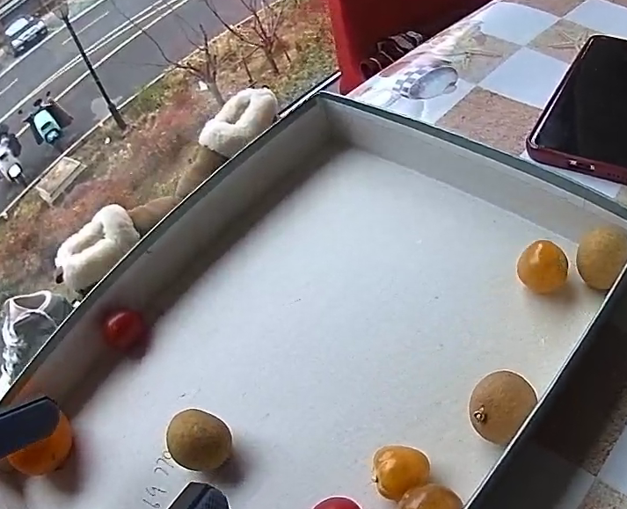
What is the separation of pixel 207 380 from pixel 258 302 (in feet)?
0.154

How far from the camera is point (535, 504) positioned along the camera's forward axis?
0.171 m

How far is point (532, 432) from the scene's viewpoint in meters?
0.189

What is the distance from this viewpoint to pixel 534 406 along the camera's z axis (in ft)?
0.585

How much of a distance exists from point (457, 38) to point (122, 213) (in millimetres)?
652

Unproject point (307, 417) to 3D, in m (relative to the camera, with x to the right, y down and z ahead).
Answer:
(-0.004, 0.068, 0.221)

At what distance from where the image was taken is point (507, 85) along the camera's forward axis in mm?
347

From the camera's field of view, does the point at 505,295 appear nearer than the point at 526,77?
Yes

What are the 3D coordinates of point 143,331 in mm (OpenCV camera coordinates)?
(-94, 38, 283)

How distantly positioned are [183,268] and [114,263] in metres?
0.594

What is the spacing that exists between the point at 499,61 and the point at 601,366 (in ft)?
0.842

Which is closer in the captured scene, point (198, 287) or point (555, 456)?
point (555, 456)

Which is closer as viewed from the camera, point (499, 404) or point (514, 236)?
point (499, 404)

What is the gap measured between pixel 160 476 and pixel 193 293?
0.332 feet

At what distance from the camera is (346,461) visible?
20.3 centimetres

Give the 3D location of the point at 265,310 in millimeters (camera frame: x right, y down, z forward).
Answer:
(-24, 27, 267)

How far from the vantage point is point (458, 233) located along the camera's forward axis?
26.4cm

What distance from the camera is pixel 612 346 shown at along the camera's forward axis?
0.201 metres

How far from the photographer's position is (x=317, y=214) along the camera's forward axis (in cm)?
30.2

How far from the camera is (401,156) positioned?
1.003 ft

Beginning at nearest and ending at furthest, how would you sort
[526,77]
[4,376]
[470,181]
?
[470,181] → [526,77] → [4,376]

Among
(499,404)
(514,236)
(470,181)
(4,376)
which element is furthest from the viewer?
(4,376)

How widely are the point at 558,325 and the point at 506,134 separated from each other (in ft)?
0.479
